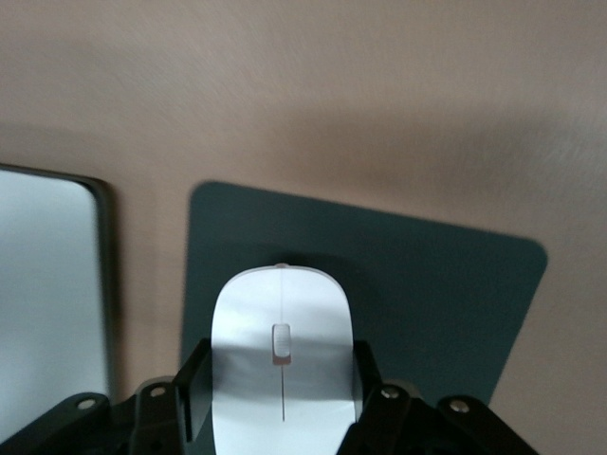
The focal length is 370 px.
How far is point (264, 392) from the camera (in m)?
0.144
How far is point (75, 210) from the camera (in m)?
0.169
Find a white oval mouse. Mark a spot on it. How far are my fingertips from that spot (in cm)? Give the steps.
Where the fingertips would meet: at (283, 370), depth ≈ 16.4 cm
White oval mouse: at (281, 332), depth ≈ 14.3 cm
Forward = object depth - fingertip depth = 14.3 - 16.4 = -2.1 cm
Right of the fingertips ≈ 0.0 cm
Down from the fingertips ≈ -2.3 cm
Total distance = sqrt(forward^2 + right^2 + down^2) = sqrt((-2.1)^2 + 0.0^2 + (-2.3)^2) = 3.1 cm
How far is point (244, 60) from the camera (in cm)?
15.4
